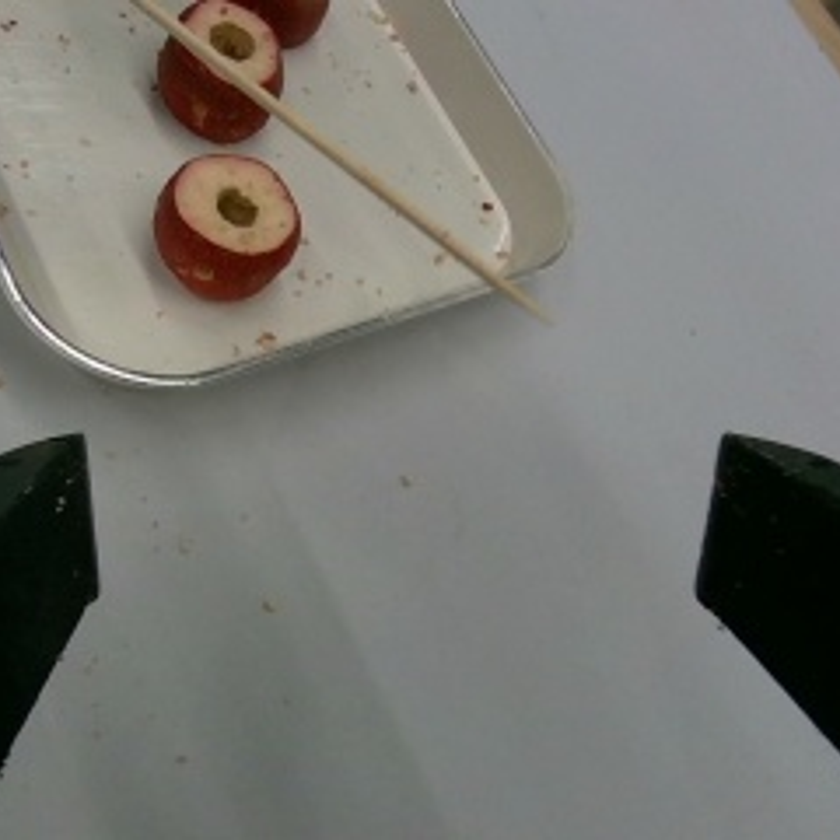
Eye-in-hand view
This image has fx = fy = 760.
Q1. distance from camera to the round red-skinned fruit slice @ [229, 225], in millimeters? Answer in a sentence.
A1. The round red-skinned fruit slice @ [229, 225] sits 157 mm from the camera.

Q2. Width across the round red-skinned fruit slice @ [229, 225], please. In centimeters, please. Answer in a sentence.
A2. The estimated width of the round red-skinned fruit slice @ [229, 225] is 3.0 cm.

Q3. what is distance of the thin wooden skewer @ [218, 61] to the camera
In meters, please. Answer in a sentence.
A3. From the viewpoint of this photo, the thin wooden skewer @ [218, 61] is 0.171 m away.

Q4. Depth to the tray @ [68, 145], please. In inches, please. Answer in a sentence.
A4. The estimated depth of the tray @ [68, 145] from the camera is 6.8 in.

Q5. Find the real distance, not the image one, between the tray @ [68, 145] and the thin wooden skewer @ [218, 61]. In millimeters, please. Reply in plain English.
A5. Straight-line distance, the tray @ [68, 145] to the thin wooden skewer @ [218, 61]: 39 mm.

